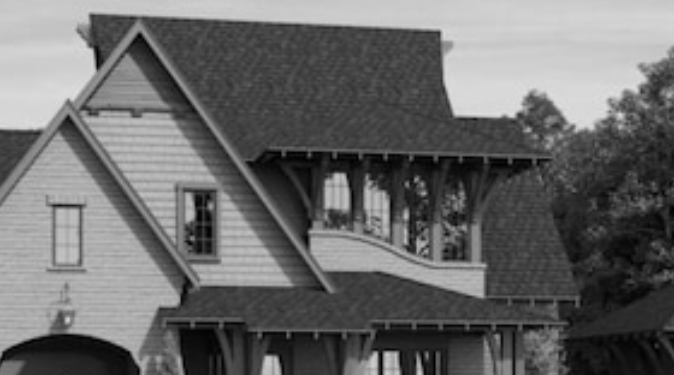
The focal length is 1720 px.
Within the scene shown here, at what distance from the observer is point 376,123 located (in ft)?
131

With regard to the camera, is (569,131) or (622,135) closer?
(622,135)

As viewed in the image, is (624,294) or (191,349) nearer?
(191,349)

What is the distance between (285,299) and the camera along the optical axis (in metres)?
35.4

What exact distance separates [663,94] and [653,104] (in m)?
0.46

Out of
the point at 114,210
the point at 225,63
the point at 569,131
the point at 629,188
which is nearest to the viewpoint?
the point at 114,210

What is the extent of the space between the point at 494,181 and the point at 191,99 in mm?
7965

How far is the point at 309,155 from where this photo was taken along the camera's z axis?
38277mm

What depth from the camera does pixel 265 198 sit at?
36.3m

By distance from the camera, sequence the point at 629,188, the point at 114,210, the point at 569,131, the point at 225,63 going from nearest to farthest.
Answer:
the point at 114,210 → the point at 225,63 → the point at 629,188 → the point at 569,131

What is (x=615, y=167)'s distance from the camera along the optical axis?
5969cm

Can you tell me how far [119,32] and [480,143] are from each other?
9.72m

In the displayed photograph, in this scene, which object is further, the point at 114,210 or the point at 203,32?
the point at 203,32

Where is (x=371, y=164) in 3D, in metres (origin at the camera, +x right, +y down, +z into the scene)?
(0.78, -0.52, 39.15)

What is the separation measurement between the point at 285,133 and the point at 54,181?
6.66m

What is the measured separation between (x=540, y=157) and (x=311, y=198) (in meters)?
5.27

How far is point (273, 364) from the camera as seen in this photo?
3802 cm

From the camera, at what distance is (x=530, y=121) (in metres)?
73.4

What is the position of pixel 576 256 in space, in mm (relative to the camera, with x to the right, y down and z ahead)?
(8324, 2396, 60689)

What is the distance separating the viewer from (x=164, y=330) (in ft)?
114

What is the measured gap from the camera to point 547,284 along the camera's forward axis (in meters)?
41.5

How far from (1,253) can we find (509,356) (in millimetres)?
12006

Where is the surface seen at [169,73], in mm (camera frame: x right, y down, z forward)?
(-3568, -2441, 36678)
